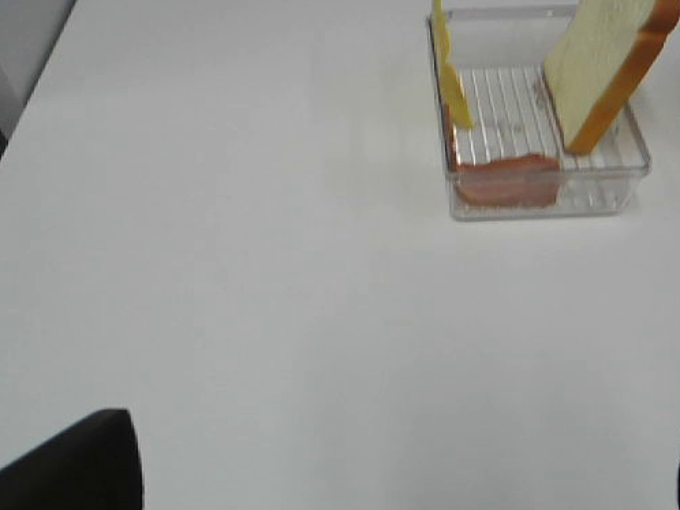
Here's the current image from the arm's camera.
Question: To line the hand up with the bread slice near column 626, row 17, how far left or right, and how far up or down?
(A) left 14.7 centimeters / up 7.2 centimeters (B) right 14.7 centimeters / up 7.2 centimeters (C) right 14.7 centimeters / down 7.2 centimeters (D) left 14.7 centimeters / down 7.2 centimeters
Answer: (B)

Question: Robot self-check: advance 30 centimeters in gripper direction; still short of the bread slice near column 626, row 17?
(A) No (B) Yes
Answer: (B)

